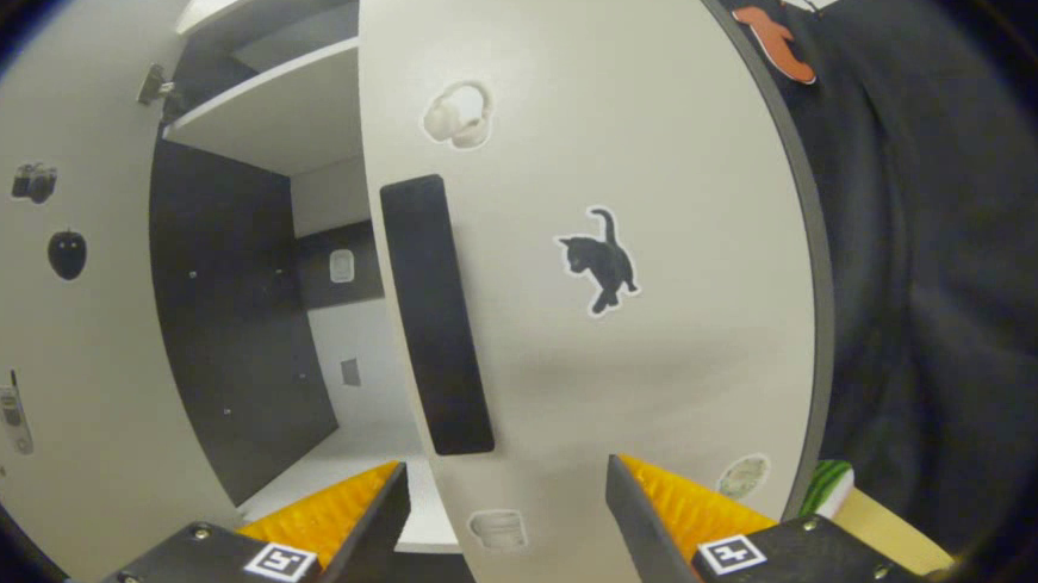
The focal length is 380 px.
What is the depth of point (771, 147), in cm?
17.1
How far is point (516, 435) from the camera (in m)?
0.209
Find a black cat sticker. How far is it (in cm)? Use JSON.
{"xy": [603, 271], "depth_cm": 19.3}
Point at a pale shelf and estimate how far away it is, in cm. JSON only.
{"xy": [274, 115], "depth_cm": 29.1}
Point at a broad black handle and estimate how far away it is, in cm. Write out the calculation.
Pixel: (435, 315)
Opposite edges: (403, 325), (468, 312)
Span in pixels = √((468 - 403)² + (325 - 312)²) = 66 px
Actual span ≈ 3.1 cm
Distance from the camera = focal length · actual span / span in pixels = 380 · 3.1 / 66 = 17.8 cm
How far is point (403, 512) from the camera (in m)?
0.126
